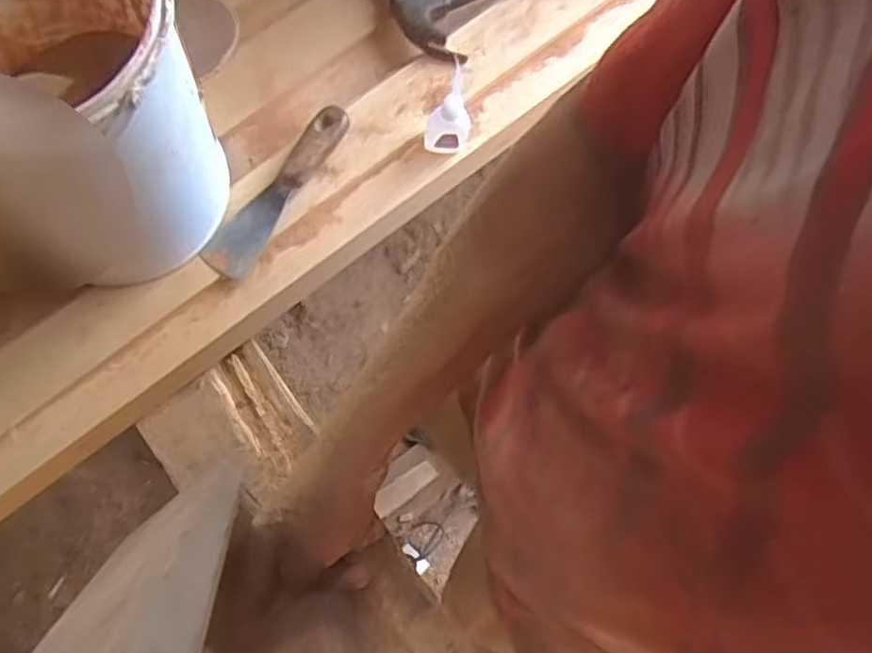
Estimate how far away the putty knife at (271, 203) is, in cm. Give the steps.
Edge pixels: (338, 106), (217, 274)
Physical size across the line of sight ≈ 17.0 cm
Apparent size = √((338 − 217)² + (274 − 106)²) = 207 px
Focal length ≈ 690 px
Depth = focal length × physical size ÷ apparent size = 690 × 17.0 ÷ 207 = 56.7 cm
